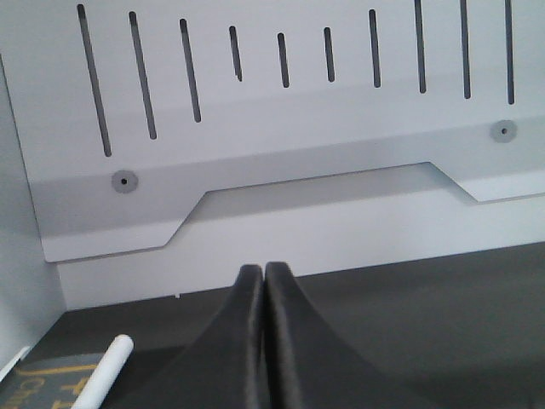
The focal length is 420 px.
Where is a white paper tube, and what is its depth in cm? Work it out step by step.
Position in the image: (94, 394)
Opposite edges: (95, 369), (114, 380)
Size in the image = √((114 − 95)² + (380 − 369)²) = 22 px
Physical size ≈ 3.2 cm
Depth = focal length × physical size ÷ size in the image = 420 × 3.2 ÷ 22 = 61.1 cm
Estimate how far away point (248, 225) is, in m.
0.95
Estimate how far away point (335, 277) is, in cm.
96.2
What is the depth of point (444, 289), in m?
0.84
